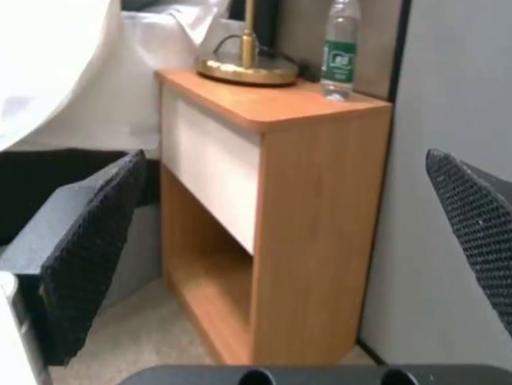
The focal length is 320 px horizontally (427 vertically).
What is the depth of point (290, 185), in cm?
49.9
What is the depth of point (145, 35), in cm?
70.6
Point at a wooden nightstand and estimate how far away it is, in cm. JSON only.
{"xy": [309, 209], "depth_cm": 54.3}
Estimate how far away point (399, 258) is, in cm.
65.8
